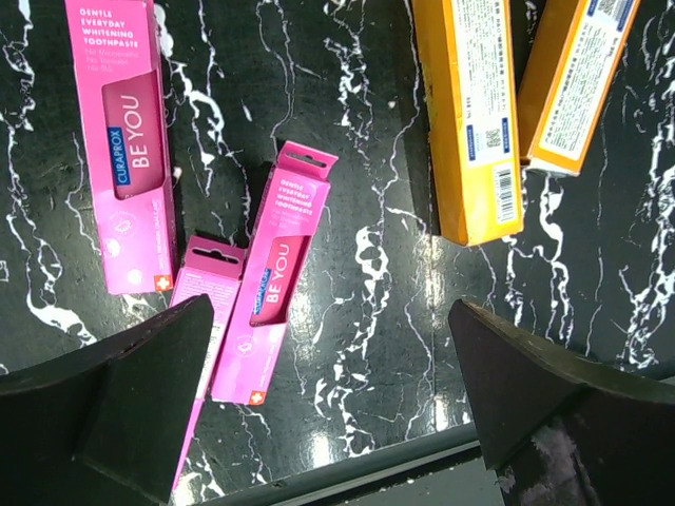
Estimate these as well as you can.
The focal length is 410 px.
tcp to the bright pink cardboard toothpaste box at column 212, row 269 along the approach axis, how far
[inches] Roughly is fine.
about 3 in

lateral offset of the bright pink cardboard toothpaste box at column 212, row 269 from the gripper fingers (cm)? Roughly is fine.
8 cm left

